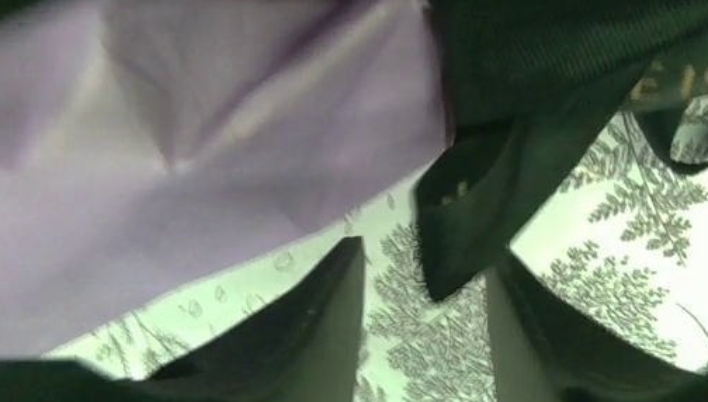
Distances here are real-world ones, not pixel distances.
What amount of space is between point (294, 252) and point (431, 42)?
12.9 cm

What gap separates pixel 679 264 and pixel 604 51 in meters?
0.109

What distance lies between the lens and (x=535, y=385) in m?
0.077

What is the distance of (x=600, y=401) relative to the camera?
0.048 m

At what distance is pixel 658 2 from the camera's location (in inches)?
3.81

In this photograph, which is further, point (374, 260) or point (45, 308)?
point (374, 260)

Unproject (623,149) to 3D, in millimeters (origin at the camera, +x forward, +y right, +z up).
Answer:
(176, 83, 16)

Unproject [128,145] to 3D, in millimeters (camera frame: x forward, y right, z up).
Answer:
(122, -43, 11)

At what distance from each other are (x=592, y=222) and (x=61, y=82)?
0.150 m

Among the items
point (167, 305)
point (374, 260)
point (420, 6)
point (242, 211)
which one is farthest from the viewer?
point (167, 305)

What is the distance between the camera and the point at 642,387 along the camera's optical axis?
62mm

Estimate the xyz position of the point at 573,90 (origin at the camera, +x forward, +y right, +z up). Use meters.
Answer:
(0.110, 0.042, 0.021)

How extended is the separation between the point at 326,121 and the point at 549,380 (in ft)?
0.255

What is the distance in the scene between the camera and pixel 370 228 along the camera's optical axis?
21.7cm

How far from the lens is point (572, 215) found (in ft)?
0.619

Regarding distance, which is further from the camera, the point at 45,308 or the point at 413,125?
the point at 45,308

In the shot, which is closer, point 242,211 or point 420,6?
point 420,6

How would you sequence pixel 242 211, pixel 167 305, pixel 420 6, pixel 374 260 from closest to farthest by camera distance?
pixel 420 6
pixel 242 211
pixel 374 260
pixel 167 305

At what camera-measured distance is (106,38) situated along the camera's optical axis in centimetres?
11.5

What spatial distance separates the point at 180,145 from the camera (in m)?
0.125

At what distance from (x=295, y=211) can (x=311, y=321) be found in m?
0.054

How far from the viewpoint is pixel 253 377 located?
0.238ft

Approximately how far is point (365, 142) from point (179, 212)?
44mm
